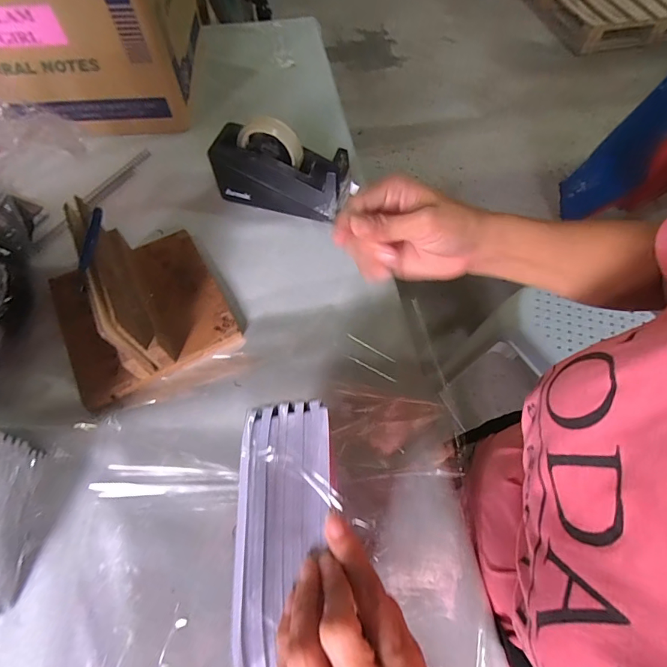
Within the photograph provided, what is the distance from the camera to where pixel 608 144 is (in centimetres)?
132.2

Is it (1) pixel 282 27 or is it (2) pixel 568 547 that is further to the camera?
(1) pixel 282 27

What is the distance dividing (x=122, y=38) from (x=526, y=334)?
0.855 m

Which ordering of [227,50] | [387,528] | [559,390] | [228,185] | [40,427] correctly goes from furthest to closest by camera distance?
[227,50], [228,185], [40,427], [387,528], [559,390]

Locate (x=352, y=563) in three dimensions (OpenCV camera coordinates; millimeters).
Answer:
(11, 129, 223)

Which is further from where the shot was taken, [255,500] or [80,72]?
[80,72]

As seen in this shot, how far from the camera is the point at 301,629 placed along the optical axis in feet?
0.643

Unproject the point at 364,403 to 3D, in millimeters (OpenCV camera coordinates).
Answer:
(39, 87, 495)

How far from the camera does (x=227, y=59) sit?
0.811 meters

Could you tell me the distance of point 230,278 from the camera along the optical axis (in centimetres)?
57.2

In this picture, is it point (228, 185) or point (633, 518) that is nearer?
point (633, 518)

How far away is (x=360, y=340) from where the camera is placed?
20.28 inches

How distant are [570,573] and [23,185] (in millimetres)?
819

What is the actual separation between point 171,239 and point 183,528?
390mm

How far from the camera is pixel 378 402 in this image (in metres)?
0.496

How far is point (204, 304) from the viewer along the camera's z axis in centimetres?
52.8

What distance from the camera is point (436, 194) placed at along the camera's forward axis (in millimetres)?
282

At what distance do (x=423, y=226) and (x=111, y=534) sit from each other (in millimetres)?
434

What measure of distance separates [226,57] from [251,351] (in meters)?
0.668

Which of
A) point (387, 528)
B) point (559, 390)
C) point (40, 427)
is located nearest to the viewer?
point (559, 390)

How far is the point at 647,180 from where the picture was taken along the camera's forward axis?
1.370 metres

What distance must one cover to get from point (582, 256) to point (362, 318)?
26.3 centimetres

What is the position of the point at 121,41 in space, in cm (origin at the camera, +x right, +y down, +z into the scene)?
(-31.4, -43.3, 58.9)
